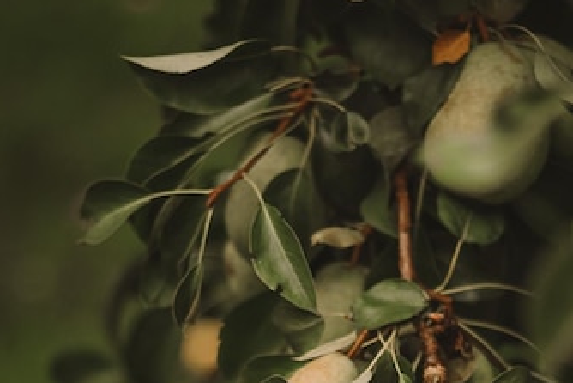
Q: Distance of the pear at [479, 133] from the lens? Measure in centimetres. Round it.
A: 99 cm.
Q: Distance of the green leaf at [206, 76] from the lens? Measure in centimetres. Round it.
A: 103 cm.
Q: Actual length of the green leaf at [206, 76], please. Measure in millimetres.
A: Probably 71 mm.
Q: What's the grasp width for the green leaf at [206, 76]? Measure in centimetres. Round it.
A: Somewhere near 3 cm.
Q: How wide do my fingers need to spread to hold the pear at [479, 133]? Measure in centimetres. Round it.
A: Maybe 6 cm.
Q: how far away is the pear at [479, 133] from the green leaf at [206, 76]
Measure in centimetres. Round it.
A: About 16 cm.
